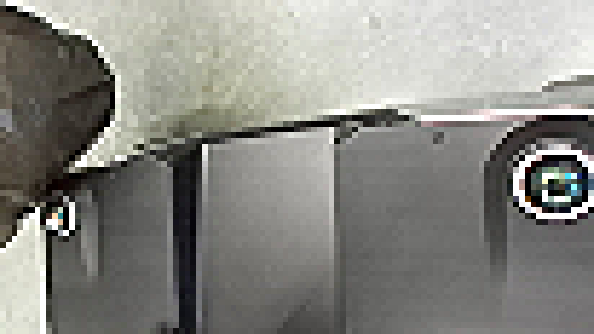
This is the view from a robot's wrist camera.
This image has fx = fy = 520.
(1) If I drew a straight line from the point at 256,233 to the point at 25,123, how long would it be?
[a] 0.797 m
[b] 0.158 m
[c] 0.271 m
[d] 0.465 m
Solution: [c] 0.271 m
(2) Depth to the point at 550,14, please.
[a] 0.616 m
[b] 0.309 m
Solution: [a] 0.616 m
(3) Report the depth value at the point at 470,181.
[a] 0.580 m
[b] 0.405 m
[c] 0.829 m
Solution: [b] 0.405 m
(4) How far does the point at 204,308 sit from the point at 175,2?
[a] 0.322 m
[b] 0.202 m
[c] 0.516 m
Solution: [c] 0.516 m
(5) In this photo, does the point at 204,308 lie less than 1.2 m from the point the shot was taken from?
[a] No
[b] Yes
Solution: [b] Yes
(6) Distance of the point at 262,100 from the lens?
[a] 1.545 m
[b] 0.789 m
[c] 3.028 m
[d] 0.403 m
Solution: [b] 0.789 m
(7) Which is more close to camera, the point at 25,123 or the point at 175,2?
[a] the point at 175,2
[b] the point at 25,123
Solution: [b] the point at 25,123
